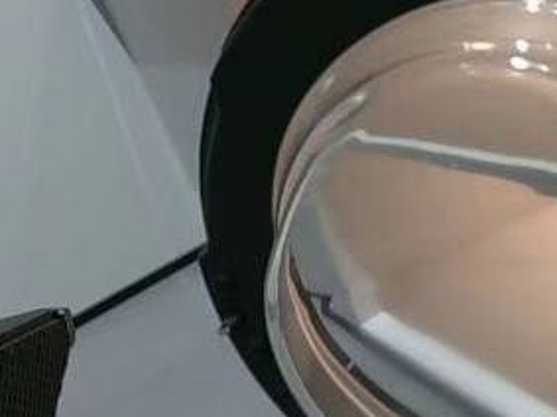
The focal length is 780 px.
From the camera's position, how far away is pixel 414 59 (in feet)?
1.180

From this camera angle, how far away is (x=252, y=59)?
415 mm

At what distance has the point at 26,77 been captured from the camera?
1.633m

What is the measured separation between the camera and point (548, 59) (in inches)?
12.99

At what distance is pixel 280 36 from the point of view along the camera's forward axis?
39.9 centimetres
